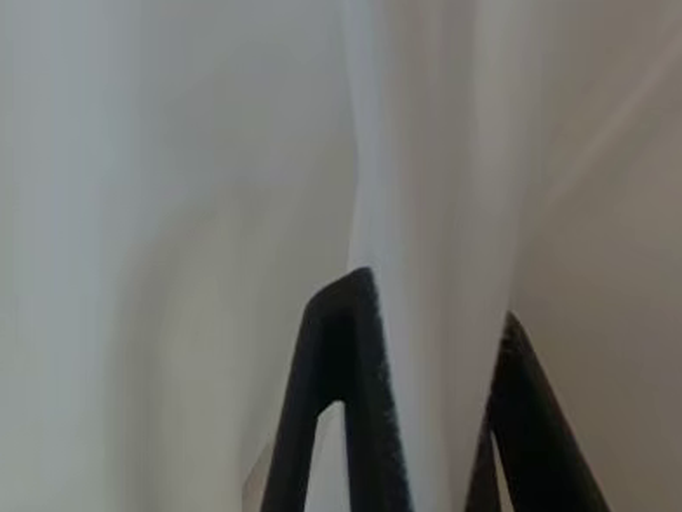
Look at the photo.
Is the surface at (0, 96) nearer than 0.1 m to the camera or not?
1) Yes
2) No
2
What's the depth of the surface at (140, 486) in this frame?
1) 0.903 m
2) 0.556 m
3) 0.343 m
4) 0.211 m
4
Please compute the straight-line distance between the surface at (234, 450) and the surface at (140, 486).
0.019 m
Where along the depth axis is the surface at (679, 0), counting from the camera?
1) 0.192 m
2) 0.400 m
1
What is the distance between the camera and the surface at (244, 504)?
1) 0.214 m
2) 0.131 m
1
